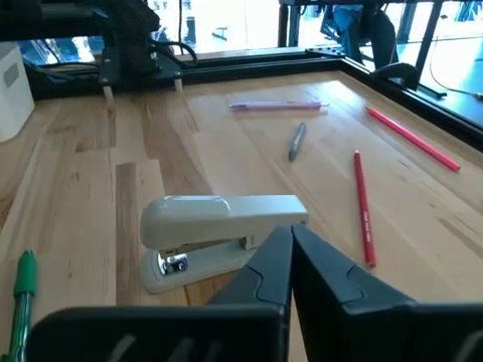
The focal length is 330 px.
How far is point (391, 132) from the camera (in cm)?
42.6
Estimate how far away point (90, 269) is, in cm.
23.5
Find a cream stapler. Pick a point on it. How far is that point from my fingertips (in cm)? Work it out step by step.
Where the fingertips would meet: pixel (294, 237), depth ≈ 10.9 cm
Cream stapler: pixel (203, 231), depth ≈ 21.2 cm
Forward = object depth − fingertip depth = 21.2 − 10.9 = 10.3 cm
Right of the fingertips ≈ -4.9 cm
Down from the fingertips ≈ 1.4 cm
Distance = √(forward² + right² + down²) = √(10.3² + (-4.9)² + 1.4²) = 11.5 cm
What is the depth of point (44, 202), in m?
0.295
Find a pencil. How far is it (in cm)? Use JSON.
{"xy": [364, 215], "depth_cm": 28.5}
